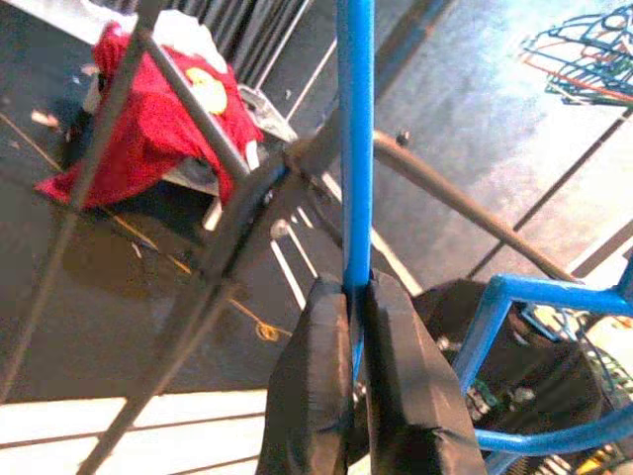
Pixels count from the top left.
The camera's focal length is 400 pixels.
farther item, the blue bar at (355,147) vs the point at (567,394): the point at (567,394)
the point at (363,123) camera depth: 79 mm
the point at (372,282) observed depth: 92 mm
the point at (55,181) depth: 1322 mm
